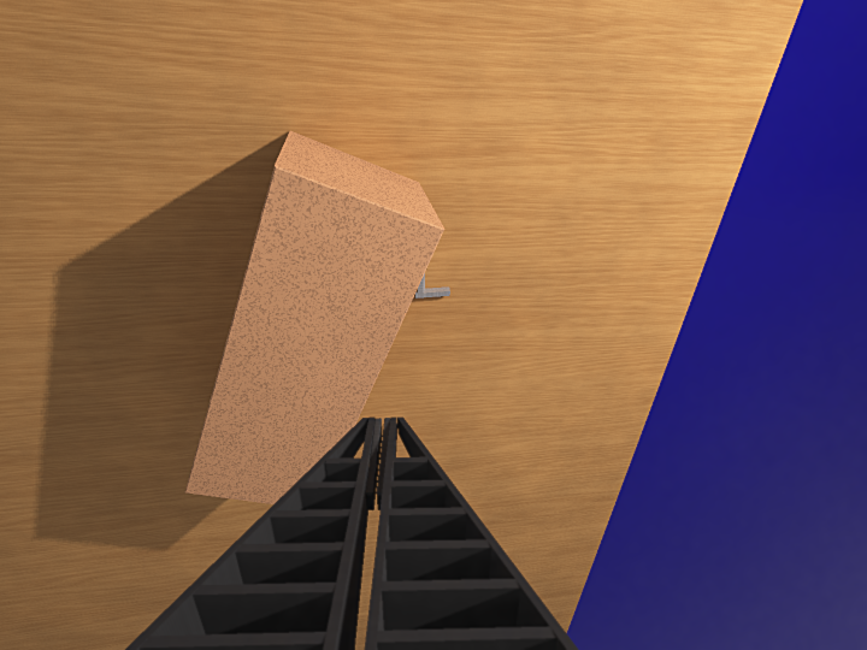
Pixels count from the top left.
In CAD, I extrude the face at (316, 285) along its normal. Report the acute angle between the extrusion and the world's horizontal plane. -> 90°
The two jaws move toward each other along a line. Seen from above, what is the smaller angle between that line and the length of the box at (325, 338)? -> 67°
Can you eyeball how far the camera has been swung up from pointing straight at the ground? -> 33°
